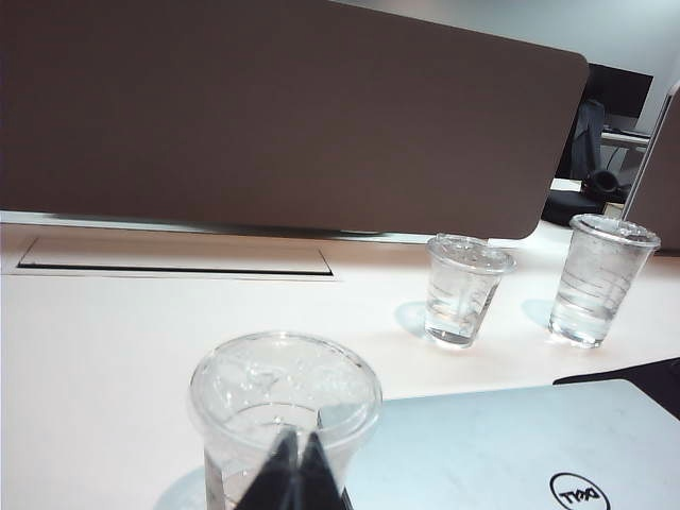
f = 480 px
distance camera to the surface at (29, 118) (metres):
0.628
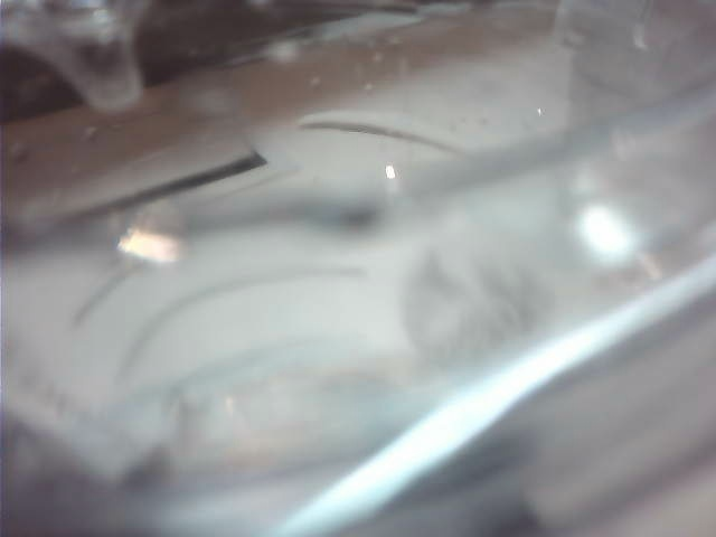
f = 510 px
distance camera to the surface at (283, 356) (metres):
0.185
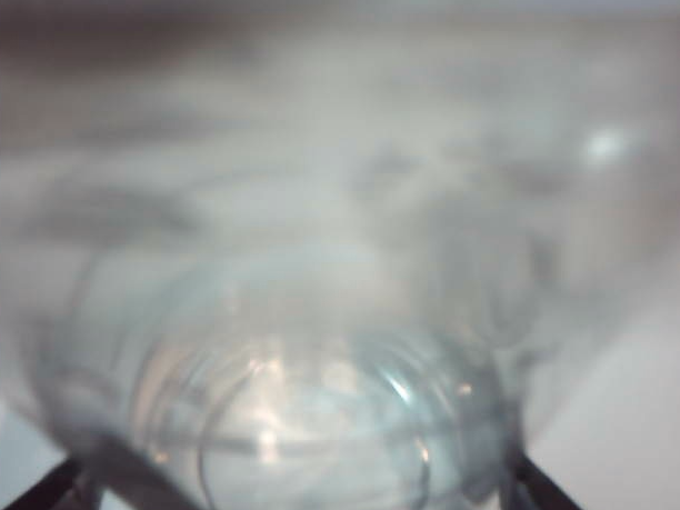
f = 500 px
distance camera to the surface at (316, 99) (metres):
0.275
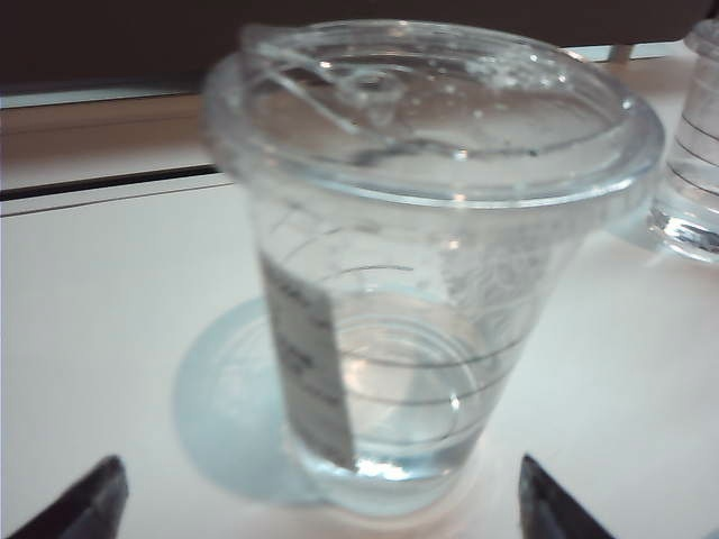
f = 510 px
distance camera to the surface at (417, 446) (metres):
0.186
